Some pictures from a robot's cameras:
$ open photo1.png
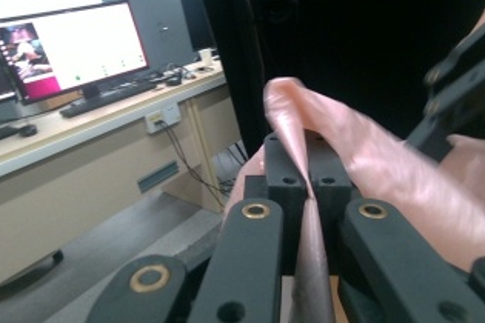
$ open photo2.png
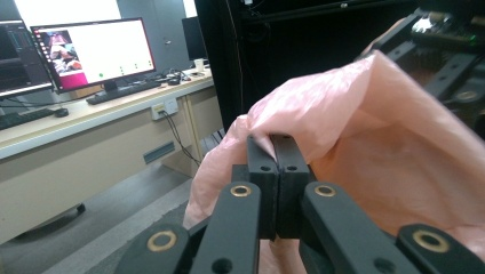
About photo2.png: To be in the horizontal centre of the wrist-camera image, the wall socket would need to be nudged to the right.
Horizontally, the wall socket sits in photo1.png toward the left.
